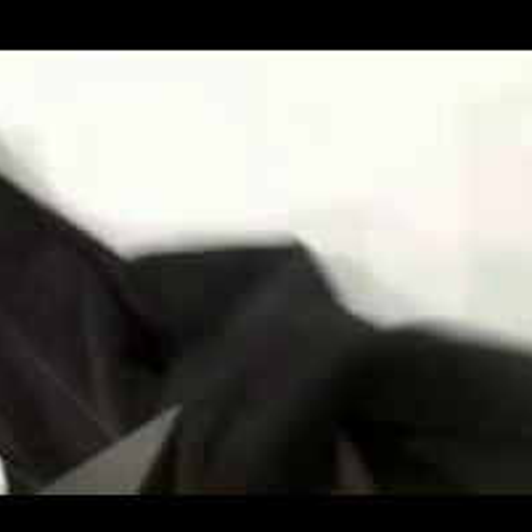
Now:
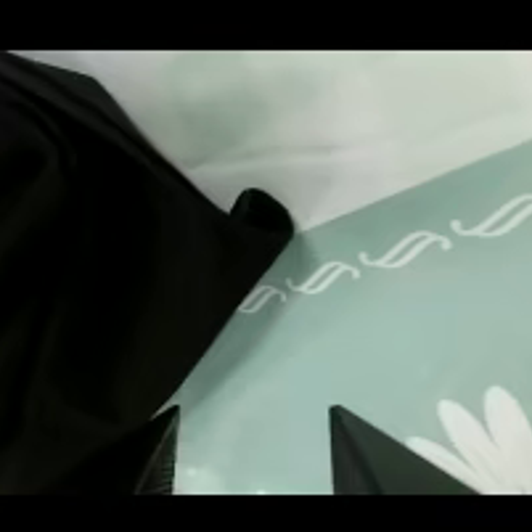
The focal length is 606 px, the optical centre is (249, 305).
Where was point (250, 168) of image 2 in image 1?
out of view
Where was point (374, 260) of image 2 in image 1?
out of view
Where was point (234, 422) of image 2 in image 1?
out of view
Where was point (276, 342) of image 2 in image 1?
out of view
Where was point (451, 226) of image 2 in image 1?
out of view
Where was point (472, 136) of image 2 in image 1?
out of view
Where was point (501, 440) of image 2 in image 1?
out of view
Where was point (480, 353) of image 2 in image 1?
out of view
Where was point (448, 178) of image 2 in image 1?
out of view
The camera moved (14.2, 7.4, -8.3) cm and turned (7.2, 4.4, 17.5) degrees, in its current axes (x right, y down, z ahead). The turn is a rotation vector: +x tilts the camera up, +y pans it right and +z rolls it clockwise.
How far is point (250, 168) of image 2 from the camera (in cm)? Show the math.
In image 1: out of view, so can't triangulate
Estimated depth ≈ 24.4 cm
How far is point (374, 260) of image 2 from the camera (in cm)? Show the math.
In image 1: out of view, so can't triangulate
Estimated depth ≈ 22.4 cm
